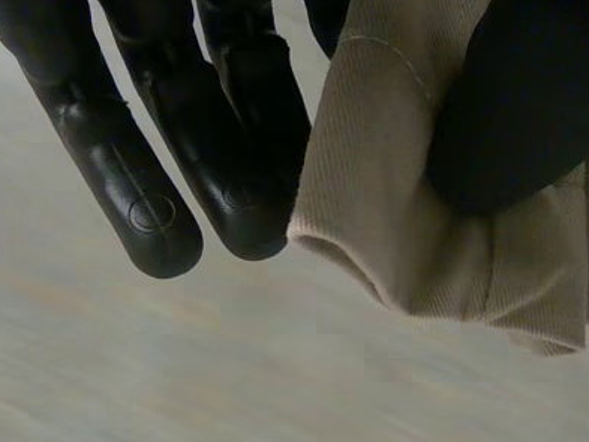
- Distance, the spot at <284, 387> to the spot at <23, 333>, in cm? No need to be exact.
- A straight line from the spot at <284, 387> to the spot at <23, 333> would be 26 centimeters long.
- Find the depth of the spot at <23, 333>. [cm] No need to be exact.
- From the look of it, the spot at <23, 333> is 57 centimeters from the camera.
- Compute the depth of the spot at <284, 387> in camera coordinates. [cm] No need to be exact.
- The spot at <284, 387> appears at a camera distance of 55 centimeters.
